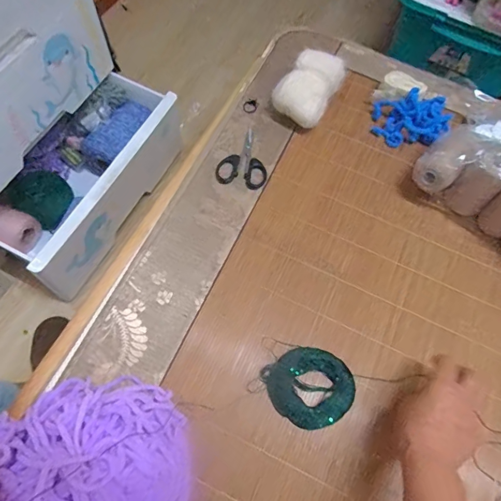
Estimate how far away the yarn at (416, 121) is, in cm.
66.5
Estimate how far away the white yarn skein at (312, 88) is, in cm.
65.1
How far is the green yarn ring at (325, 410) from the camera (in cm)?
49.2
